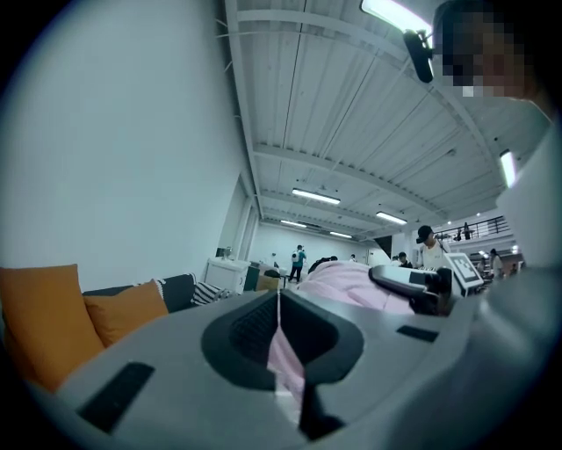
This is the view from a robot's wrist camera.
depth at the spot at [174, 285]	89 cm.
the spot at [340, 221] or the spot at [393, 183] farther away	The spot at [340, 221].
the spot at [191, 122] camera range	76 cm.
